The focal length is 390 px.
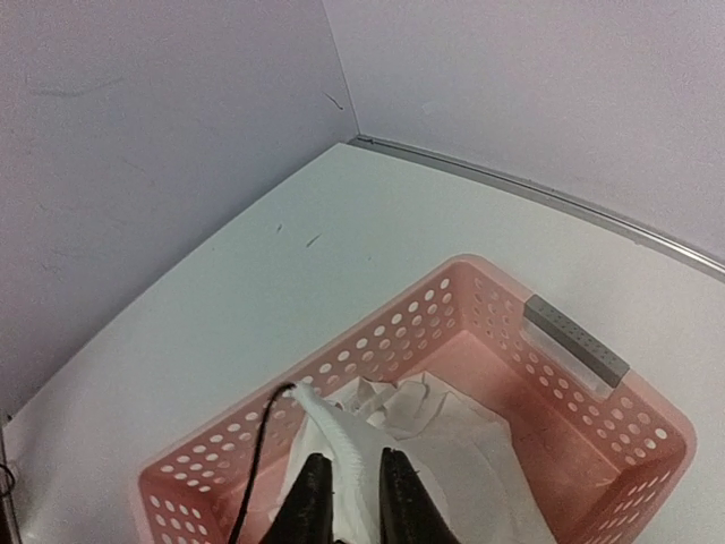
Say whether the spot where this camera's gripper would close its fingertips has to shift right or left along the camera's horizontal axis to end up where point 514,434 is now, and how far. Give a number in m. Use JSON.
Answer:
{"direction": "right", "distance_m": 0.116}

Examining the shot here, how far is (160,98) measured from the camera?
1.338ft

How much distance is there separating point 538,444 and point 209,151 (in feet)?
1.650

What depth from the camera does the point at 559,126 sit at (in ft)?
1.248

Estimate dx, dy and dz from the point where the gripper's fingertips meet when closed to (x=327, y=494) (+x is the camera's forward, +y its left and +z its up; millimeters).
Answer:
(-17, 7, 2)

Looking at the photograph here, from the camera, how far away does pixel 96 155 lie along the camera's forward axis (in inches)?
15.00

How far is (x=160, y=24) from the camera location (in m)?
0.363

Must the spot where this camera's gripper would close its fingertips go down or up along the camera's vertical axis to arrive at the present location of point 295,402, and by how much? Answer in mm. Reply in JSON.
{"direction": "down", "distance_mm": 37}

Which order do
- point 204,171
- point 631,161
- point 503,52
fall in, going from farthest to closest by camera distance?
1. point 204,171
2. point 503,52
3. point 631,161

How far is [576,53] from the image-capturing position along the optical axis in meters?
0.307

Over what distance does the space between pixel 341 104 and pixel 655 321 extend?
0.548 m

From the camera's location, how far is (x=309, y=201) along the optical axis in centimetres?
52.2

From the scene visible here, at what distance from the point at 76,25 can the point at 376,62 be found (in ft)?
1.346

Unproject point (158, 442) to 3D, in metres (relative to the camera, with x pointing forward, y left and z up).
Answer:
(0.315, 0.187, -0.161)

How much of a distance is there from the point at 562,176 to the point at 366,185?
255 millimetres

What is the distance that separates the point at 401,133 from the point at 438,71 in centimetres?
14.4

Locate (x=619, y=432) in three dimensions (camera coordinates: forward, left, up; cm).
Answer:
(19.4, -16.8, -10.1)

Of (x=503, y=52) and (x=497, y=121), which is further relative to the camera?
(x=497, y=121)

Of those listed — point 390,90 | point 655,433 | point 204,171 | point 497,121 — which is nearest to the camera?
point 655,433

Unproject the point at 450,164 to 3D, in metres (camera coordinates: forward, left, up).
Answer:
(0.523, -0.135, 0.152)

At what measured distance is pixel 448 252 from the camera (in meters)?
0.393

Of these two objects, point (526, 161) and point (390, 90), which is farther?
point (390, 90)

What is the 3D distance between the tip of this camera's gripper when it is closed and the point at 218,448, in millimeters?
184

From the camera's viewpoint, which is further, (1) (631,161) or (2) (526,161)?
(2) (526,161)

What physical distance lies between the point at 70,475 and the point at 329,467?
1.333 feet

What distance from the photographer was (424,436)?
0.795ft

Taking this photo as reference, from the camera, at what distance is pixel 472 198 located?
441mm
